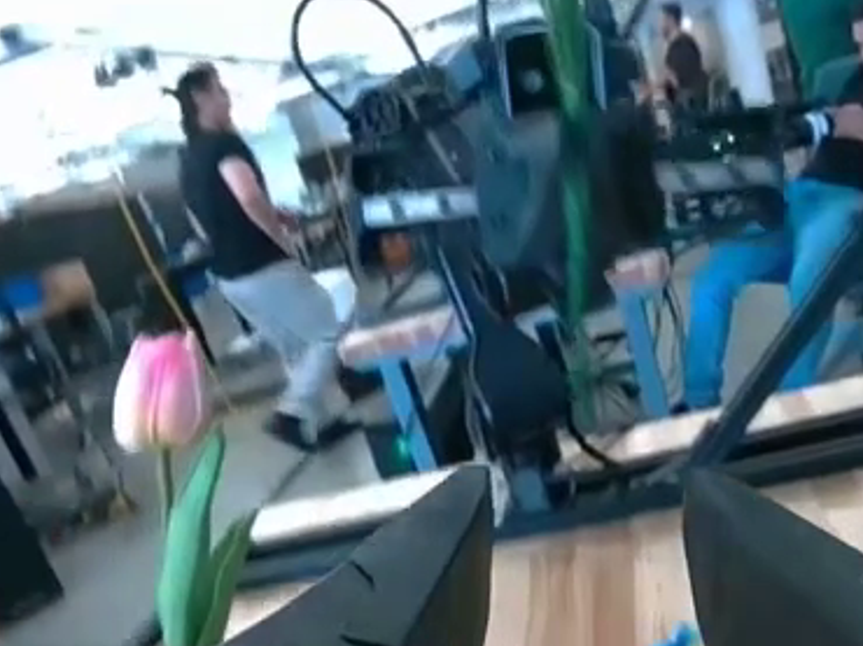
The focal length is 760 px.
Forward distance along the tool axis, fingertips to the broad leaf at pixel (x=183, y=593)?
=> 0.126m
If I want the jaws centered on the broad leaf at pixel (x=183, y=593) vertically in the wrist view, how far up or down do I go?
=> 0.107m down
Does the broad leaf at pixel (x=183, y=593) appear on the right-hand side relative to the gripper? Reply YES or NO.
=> NO
